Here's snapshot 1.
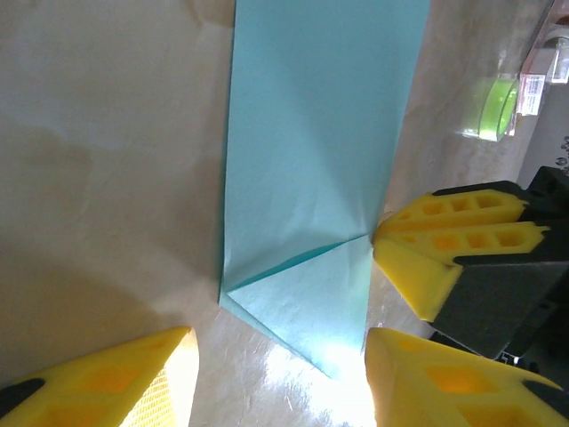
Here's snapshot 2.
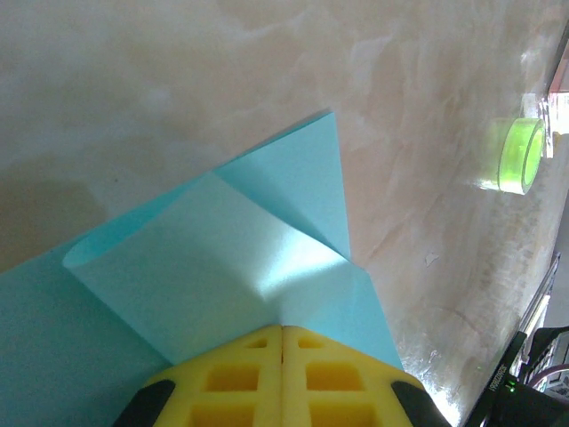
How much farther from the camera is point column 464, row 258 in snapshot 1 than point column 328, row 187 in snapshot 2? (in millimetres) 38 millimeters
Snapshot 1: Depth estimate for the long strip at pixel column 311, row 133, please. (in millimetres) 109 millimeters
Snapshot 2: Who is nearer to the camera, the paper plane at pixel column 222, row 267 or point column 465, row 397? the paper plane at pixel column 222, row 267
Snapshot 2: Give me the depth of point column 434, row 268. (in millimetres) 170 millimeters
